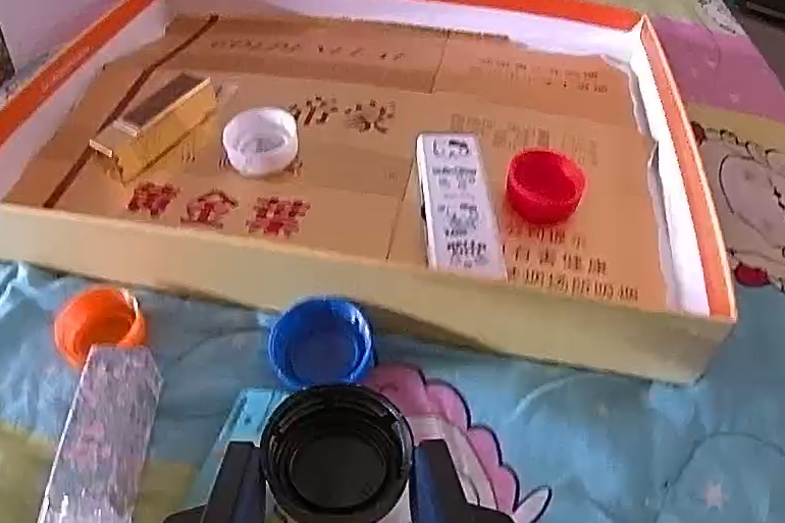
If a horizontal line swept down the image from its top edge, which would it touch first, the blue cap at (x=321, y=341) or the black cap at (x=336, y=456)?
The blue cap
Suppose you trimmed away the right half of the picture. Would most of the gold box at (x=153, y=125) remain?
Yes
